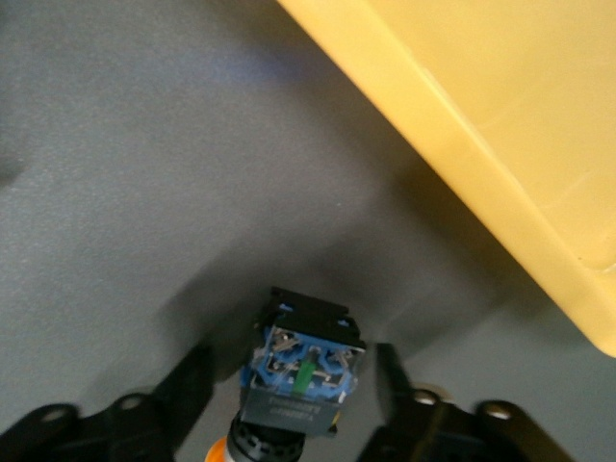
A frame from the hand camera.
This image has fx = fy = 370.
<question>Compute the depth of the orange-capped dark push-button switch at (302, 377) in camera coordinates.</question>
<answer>I'd estimate 12.0 centimeters.</answer>
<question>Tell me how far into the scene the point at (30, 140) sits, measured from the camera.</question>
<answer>The camera is 11.4 centimeters from the point at (30, 140).</answer>
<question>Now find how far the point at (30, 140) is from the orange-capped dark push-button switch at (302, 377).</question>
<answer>It comes to 11.4 centimeters.</answer>
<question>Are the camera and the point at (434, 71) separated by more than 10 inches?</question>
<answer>nope</answer>
